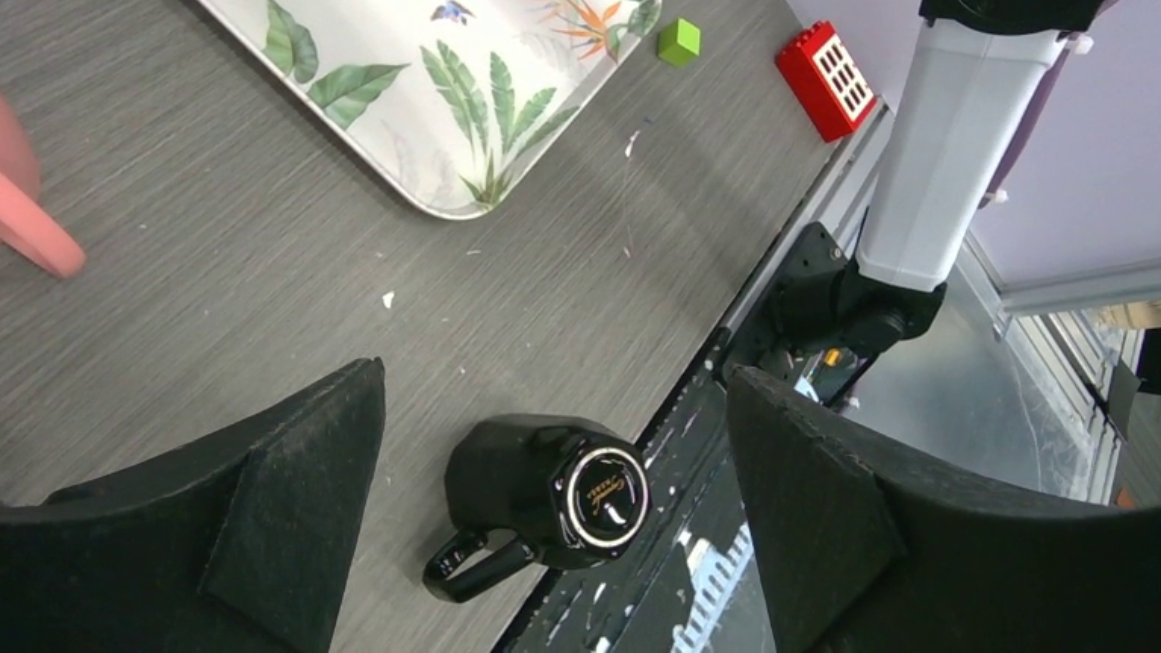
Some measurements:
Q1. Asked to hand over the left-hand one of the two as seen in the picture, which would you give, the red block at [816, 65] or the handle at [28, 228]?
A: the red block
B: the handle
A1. B

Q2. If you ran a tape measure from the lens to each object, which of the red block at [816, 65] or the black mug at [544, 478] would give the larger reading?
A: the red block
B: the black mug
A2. A

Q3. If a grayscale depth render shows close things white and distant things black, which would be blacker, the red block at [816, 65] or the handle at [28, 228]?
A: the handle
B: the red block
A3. B

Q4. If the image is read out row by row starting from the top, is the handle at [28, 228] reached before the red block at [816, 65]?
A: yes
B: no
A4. B

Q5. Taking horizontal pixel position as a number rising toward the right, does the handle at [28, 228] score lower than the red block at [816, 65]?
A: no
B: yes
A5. B

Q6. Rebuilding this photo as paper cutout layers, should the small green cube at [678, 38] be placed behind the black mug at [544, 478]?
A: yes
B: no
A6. A

